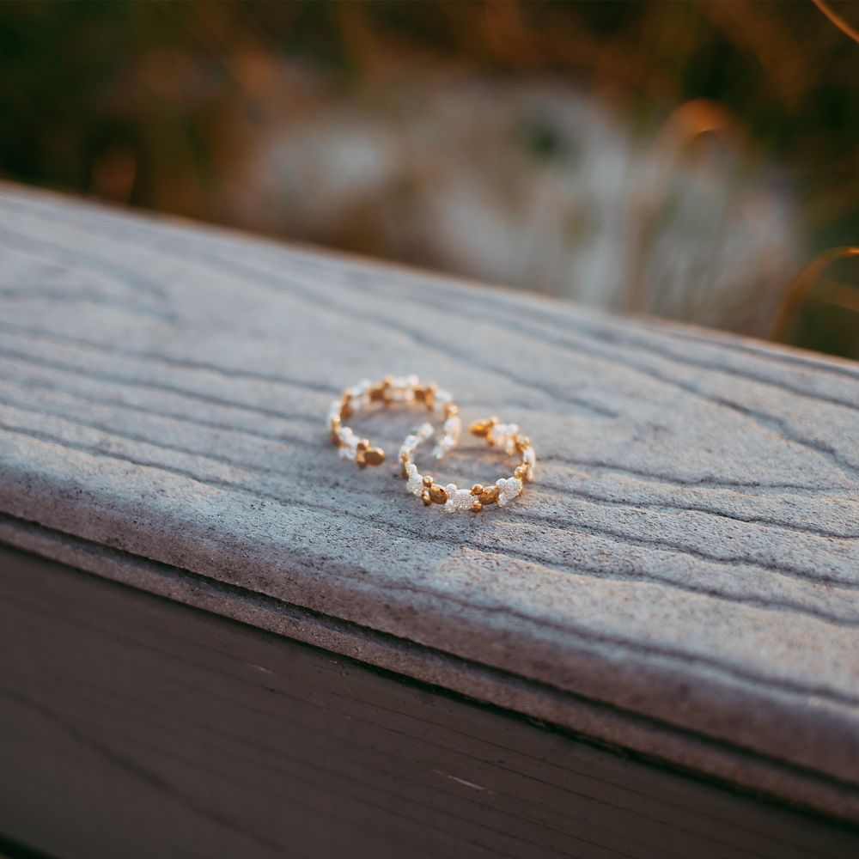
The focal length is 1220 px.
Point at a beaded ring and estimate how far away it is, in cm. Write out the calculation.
Position in the image: (388, 398)
Edges: (328, 423), (455, 405)
Apparent span = sqrt((455 - 328)**2 + (423 - 405)**2) = 128 px
Real span ~ 1.9 cm
Distance = focal length * real span / apparent span = 1220 * 1.9 / 128 = 18.1 cm
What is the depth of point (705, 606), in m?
0.141
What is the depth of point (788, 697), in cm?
13.1
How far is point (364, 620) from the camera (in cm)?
14.6
